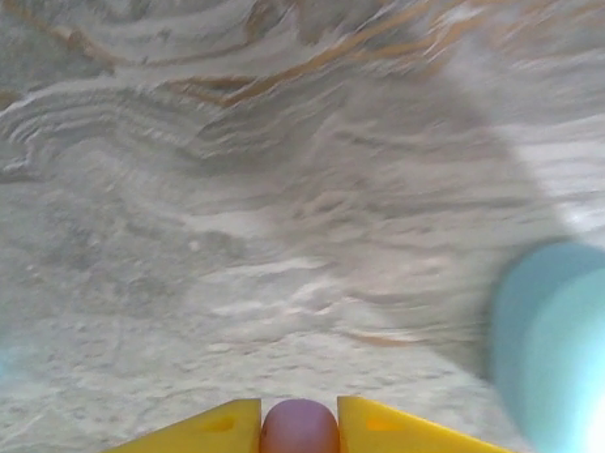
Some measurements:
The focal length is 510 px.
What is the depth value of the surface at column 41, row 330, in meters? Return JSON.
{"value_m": 0.131}
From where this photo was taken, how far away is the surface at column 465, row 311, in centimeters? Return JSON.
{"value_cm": 14.7}
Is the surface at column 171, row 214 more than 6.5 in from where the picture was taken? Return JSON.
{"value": false}
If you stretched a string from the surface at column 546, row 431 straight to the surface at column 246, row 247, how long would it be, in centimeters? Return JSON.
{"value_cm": 9.1}
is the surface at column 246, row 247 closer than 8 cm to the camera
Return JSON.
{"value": false}
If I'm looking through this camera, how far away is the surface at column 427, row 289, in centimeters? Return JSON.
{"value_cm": 14.3}
